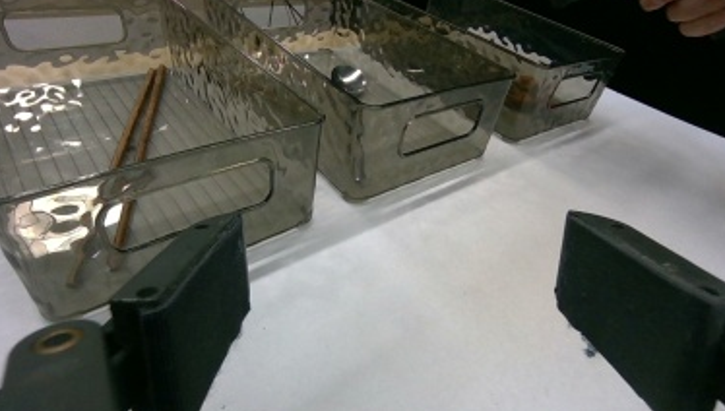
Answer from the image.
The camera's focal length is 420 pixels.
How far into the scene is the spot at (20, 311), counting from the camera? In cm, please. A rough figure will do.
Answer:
I'd say 20 centimeters.
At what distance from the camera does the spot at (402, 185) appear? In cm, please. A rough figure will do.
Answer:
32 centimeters from the camera.
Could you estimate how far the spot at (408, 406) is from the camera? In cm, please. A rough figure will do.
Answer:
Maybe 19 centimeters.
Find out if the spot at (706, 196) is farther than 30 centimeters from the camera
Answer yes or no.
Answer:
yes
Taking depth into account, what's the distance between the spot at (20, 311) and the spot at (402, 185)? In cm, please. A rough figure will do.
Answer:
Somewhere around 23 centimeters.
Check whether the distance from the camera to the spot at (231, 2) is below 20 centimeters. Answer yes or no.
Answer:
no
